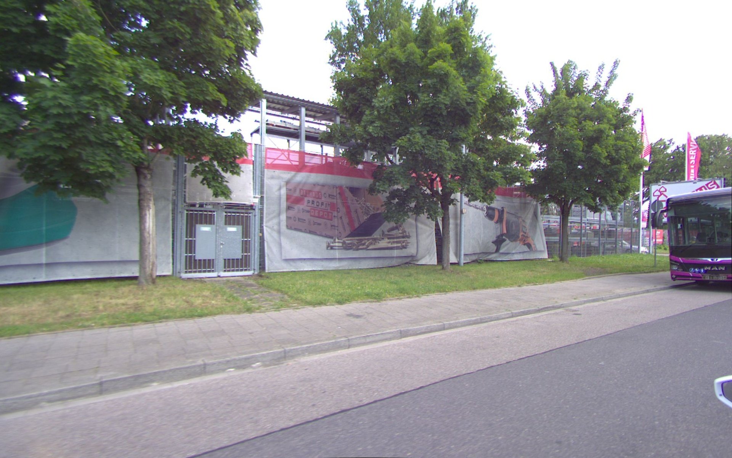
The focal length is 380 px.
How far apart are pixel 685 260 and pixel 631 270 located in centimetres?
306

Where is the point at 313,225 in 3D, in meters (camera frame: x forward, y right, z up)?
(13.17, -1.94, 0.20)

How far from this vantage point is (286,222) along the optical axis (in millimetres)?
12770

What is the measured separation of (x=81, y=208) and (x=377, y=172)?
27.3 feet

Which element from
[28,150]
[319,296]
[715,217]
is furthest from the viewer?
[715,217]

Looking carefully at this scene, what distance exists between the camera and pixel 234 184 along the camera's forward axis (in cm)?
1166

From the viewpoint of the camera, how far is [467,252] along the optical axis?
17876mm

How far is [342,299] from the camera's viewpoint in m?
8.06

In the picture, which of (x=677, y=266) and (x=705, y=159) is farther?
(x=705, y=159)

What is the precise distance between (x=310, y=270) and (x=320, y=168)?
3725 mm

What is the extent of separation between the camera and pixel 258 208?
40.6ft

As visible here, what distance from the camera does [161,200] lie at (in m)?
10.7

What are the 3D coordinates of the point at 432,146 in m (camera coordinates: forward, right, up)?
(10.22, 1.73, 2.23)

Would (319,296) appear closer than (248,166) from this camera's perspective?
Yes

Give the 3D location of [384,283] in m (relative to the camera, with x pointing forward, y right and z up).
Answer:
(9.88, 0.41, -1.29)

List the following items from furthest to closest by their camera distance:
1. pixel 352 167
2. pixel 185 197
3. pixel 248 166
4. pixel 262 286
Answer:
1. pixel 352 167
2. pixel 248 166
3. pixel 185 197
4. pixel 262 286

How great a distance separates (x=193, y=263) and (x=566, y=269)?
520 inches

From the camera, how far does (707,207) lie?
12.3 m

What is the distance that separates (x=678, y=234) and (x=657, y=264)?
4981 millimetres

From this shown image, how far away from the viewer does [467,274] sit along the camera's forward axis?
11919 mm

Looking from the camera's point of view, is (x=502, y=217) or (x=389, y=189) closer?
(x=389, y=189)

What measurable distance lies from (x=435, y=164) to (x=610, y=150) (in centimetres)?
943

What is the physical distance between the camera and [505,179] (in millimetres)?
12319
